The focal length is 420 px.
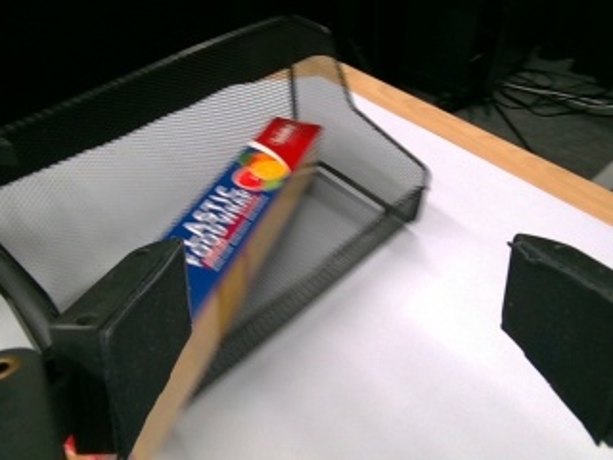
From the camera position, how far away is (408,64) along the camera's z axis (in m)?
1.769

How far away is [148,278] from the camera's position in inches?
3.00

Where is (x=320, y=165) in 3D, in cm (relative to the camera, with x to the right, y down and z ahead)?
(1.6, -7.1, 46.0)

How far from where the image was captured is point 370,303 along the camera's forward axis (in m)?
0.352

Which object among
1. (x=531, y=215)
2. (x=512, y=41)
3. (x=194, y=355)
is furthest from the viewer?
(x=512, y=41)

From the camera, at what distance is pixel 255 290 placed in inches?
14.41

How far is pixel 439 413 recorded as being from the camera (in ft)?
0.953

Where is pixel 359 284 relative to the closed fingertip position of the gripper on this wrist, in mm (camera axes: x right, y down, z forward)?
(36, 41, 252)

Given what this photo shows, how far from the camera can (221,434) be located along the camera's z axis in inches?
11.43

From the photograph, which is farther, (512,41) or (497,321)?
(512,41)

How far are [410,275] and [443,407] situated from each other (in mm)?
114

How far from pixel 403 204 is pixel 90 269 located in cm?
29.5

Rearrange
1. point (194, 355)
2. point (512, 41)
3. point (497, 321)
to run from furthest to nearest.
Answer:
point (512, 41), point (497, 321), point (194, 355)

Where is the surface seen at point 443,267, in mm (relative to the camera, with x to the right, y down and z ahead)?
(123, 34, 372)

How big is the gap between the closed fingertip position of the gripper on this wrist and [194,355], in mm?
176

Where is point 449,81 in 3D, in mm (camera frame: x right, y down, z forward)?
(583, -607, 1688)

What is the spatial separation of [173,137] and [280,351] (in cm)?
29.2

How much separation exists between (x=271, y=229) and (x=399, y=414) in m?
0.166

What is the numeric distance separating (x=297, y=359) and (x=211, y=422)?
76mm

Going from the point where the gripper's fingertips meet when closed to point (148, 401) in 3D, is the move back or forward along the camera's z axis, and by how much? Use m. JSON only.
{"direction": "back", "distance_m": 0.036}

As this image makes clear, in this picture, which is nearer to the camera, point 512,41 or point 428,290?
point 428,290

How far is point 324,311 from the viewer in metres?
0.349

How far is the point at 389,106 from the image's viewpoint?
0.572 meters

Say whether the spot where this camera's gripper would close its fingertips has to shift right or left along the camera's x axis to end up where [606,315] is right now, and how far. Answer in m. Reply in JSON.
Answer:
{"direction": "right", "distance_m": 0.041}

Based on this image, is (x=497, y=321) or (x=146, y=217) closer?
(x=497, y=321)

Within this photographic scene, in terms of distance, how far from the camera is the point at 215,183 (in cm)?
31.5

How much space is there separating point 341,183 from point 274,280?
14.0 centimetres
